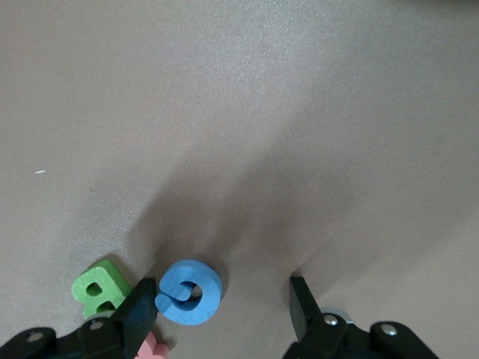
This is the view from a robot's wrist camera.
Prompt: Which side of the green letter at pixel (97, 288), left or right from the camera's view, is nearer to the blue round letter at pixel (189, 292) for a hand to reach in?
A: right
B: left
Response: A

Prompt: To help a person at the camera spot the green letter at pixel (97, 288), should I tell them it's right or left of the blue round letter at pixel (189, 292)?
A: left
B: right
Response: A

